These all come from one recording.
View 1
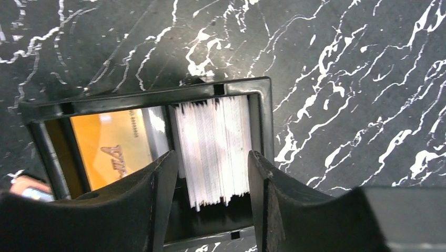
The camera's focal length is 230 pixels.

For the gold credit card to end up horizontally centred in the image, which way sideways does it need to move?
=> right
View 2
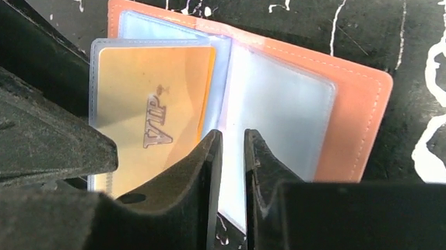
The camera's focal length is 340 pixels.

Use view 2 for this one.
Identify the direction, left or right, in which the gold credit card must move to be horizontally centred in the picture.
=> right
